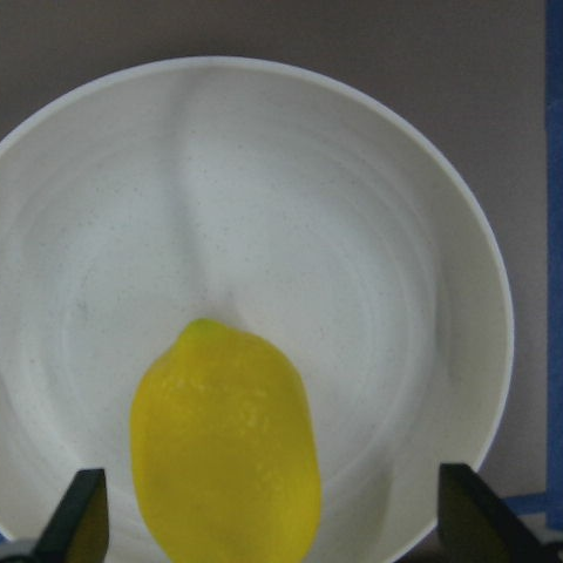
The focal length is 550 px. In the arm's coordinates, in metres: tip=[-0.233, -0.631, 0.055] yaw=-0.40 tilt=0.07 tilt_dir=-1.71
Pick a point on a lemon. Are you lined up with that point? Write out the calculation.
Lemon: at (228, 475)
Spot straight below the gripper: (268, 477)
Offset right in the picture ≈ -0.012 m
Offset up in the picture ≈ 0.003 m
Picture right, in the arm's axes = (cos(yaw), sin(yaw)) = (cos(-0.40), sin(-0.40)) = (0.921, -0.389)
Picture up, in the arm's axes = (-sin(yaw), cos(yaw)) = (0.389, 0.921)
Move = offset right × picture right + offset up × picture up = -0.012 × (0.921, -0.389) + 0.003 × (0.389, 0.921) = (-0.010, 0.007) m
New position = tip + move = (-0.233, -0.631) + (-0.010, 0.007) = (-0.243, -0.624) m
Length of the move = √((-0.010)² + 0.007²) = 0.012 m
Lined up (within 0.02 m)? 0.012 < 0.02, so yes
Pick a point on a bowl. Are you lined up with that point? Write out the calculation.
Bowl: at (248, 194)
Spot straight below the gripper: (268, 477)
Offset right in the picture ≈ -0.002 m
Offset up in the picture ≈ 0.082 m
Picture right, in the arm's axes = (cos(yaw), sin(yaw)) = (cos(-0.40), sin(-0.40)) = (0.921, -0.389)
Picture up, in the arm's axes = (-sin(yaw), cos(yaw)) = (0.389, 0.921)
Move = offset right × picture right + offset up × picture up = -0.002 × (0.921, -0.389) + 0.082 × (0.389, 0.921) = (0.030, 0.076) m
New position = tip + move = (-0.233, -0.631) + (0.030, 0.076) = (-0.203, -0.555) m
Length of the move = √(0.030² + 0.076²) = 0.082 m
Lined up (within 0.02 m)? 0.082 ≥ 0.02, so no
